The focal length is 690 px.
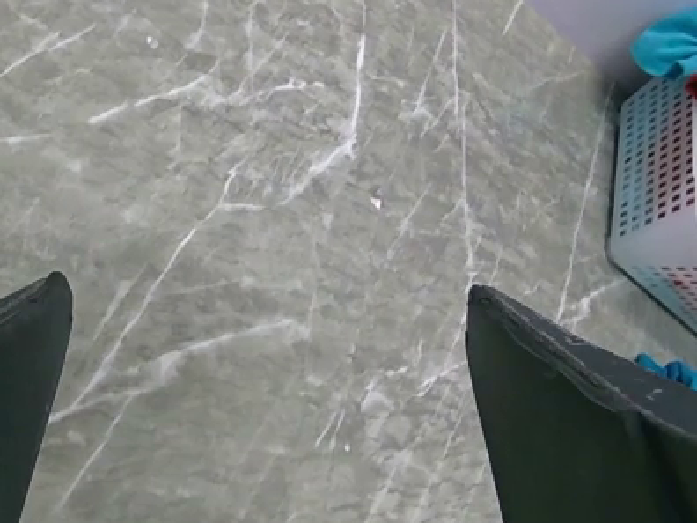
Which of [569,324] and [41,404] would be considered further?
[569,324]

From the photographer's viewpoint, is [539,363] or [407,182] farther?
[407,182]

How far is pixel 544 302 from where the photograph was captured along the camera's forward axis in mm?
559

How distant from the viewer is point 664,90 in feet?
2.099

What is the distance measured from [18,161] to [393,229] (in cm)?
24.3

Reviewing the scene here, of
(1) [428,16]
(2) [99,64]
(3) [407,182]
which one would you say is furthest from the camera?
(1) [428,16]

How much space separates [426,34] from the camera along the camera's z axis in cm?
54.1

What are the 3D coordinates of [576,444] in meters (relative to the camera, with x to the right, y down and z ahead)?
(0.030, 0.024, 0.096)

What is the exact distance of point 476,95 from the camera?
0.564 meters

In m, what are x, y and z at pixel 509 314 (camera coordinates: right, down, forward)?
(0.028, 0.009, 0.125)

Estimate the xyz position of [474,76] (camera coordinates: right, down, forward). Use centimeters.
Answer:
(10.3, -15.3, 56.9)

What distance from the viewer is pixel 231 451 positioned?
355mm

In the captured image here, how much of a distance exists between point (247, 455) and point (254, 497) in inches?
0.83

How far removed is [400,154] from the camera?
19.26 inches

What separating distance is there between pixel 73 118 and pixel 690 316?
1.872 feet

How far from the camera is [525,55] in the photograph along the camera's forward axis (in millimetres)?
629

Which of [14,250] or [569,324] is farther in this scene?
[569,324]

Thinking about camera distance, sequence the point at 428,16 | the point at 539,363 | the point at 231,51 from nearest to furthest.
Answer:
1. the point at 539,363
2. the point at 231,51
3. the point at 428,16

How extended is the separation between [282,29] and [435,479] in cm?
30.4

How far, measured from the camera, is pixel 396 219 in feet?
1.547

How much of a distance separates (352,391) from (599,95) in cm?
44.8

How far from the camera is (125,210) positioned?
0.345m

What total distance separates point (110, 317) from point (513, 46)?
45.1 cm
